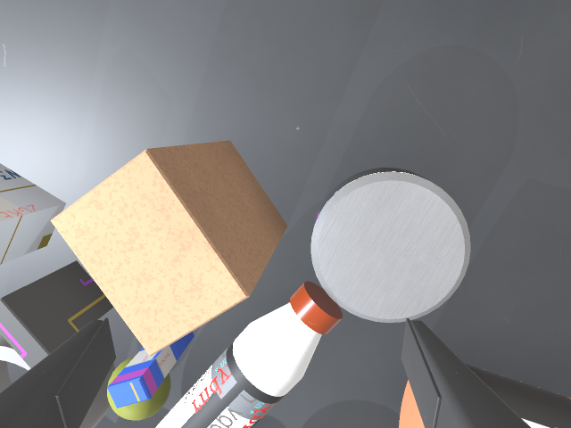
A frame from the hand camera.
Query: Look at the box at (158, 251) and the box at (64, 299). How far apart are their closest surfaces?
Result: 8 centimeters.
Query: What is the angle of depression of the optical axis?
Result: 77 deg.
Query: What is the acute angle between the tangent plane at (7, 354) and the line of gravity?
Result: 90 deg.
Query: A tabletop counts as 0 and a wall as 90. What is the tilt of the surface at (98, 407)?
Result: 90 deg.
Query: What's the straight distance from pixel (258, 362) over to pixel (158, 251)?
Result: 12 centimeters.
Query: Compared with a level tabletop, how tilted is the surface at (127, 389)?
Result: 1 deg.
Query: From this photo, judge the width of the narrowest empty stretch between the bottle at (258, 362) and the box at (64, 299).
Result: 7 centimeters.
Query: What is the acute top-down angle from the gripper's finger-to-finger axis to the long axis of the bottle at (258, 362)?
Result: 50 deg.
